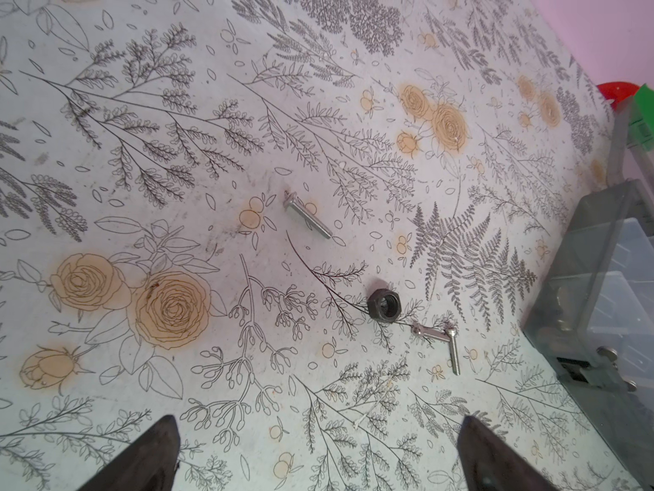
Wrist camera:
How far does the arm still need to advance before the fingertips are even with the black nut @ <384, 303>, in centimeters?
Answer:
10.7 cm
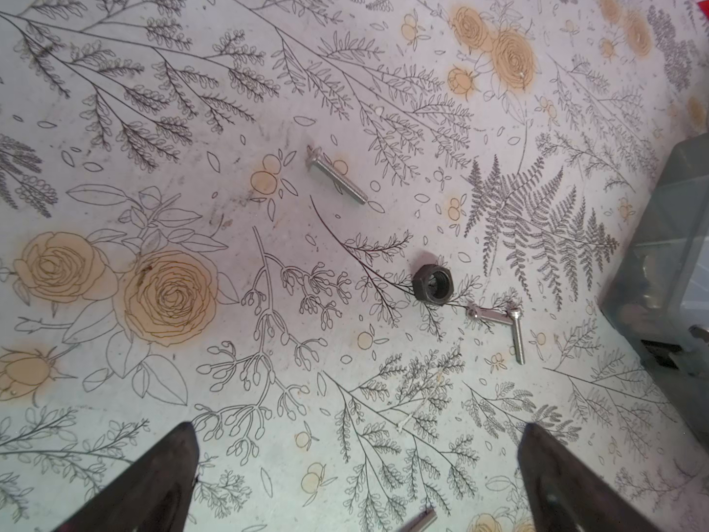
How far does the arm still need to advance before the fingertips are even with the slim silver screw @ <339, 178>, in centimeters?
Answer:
11.0 cm
